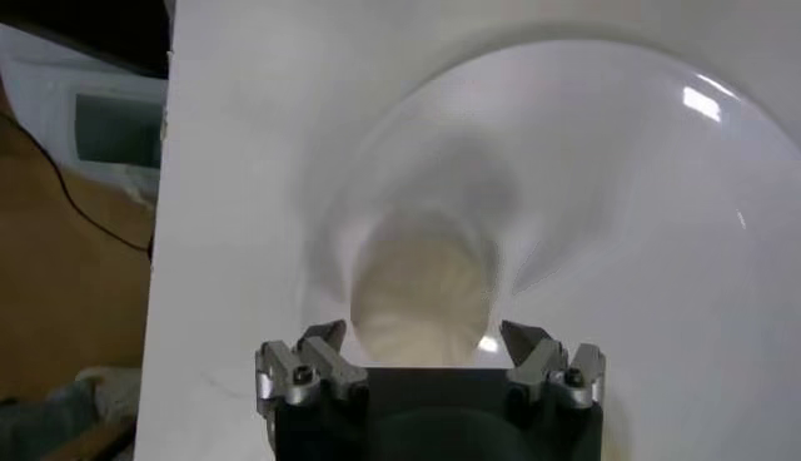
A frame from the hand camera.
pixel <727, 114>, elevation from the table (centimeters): 2
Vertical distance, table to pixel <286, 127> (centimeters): 0
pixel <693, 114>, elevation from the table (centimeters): 2
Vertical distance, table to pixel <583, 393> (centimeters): 14
